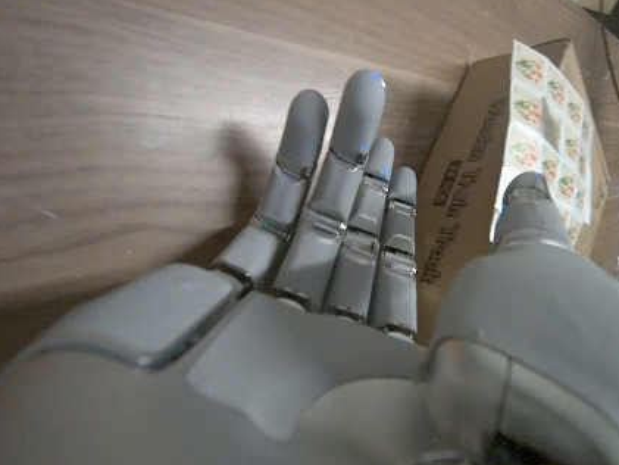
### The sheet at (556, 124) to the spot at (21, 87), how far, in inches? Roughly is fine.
Close to 9 inches.

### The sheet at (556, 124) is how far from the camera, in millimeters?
It's 158 millimeters away.

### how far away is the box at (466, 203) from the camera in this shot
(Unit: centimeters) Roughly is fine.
It's roughly 17 centimeters from the lens.

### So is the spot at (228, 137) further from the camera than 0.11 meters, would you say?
yes

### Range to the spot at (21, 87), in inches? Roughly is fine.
It's 5 inches away.

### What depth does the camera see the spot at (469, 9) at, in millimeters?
Looks like 221 millimeters.

